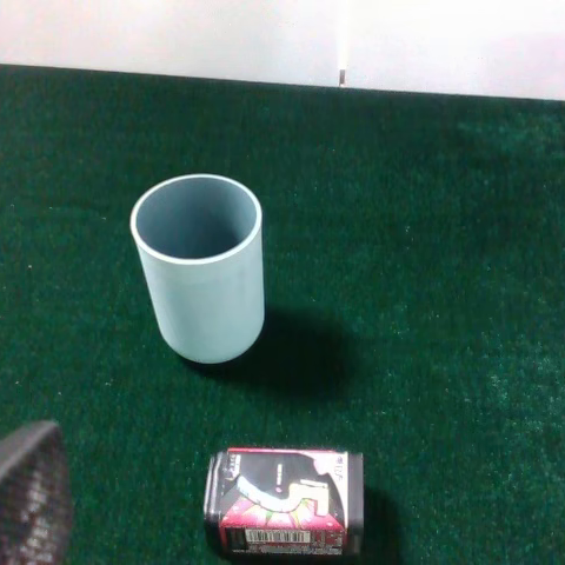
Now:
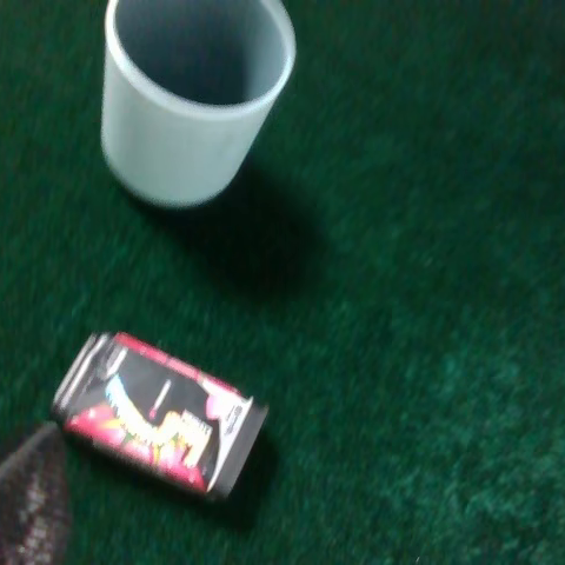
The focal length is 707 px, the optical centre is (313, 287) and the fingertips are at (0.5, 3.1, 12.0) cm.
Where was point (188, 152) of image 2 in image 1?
[220, 296]
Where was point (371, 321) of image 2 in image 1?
[416, 375]
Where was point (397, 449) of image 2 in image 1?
[487, 457]
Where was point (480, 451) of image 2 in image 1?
[556, 430]
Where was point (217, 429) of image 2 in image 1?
[330, 480]
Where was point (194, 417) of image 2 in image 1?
[309, 479]
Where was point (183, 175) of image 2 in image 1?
[224, 322]
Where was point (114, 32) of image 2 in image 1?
[140, 238]
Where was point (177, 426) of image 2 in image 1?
[300, 491]
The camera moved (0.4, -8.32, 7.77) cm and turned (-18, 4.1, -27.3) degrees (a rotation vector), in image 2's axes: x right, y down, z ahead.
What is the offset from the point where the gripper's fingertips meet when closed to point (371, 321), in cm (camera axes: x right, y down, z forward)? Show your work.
In image 1: (416, 375)
Lens distortion: small
Corrected for the turn = (416, 375) rotated by (18, -4.1, 27.3) degrees = (367, 185)
Disparity in y = 185 - 321 = -136 px
Pixels from centre = 185 - 287 = -102 px
Depth = (focal length × move down - pixels from centre × move ahead) / disparity = (707 × (-8.32) - (-102) × 7.77) / (-136) = (-5882.24 - (-792.54)) / (-136) = -5089.7 / (-136) = 37.4 cm
Right of the camera = (x - centre x) × depth / focal length = (371 - 313) × 37.4 / 707 = 3.1 cm
Down from the camera = (y - centre y) × depth / focal length = (321 - 287) × 37.4 / 707 = 1.8 cm
Offset = (right, down, depth) - fingertips = (3.1, 1.8, 37.4) - (0.5, 3.1, 12.0) = (2.6, -1.3, 25.4) cm
Between the fingers? no
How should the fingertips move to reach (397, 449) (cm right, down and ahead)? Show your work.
In image 1: (487, 457)
Lens distortion: small
Corrected for the turn = (487, 457) rotated by (18, -4.1, 27.3) degrees = (389, 285)
Disparity in y = 285 - 449 = -164 px
Pixels from centre = 285 - 287 = -2 px
Depth = (focal length × move down - pixels from centre × move ahead) / disparity = (707 × (-8.32) - (-2) × 7.77) / (-164) = (-5882.24 - (-15.54)) / (-164) = -5866.7 / (-164) = 35.8 cm
Right of the camera = (x - centre x) × depth / focal length = (397 - 313) × 35.8 / 707 = 4.3 cm
Down from the camera = (y - centre y) × depth / focal length = (449 - 287) × 35.8 / 707 = 8.2 cm
Offset = (right, down, depth) - fingertips = (4.3, 8.2, 35.8) - (0.5, 3.1, 12.0) = (3.8, 5.1, 23.8) cm
Between the fingers? no
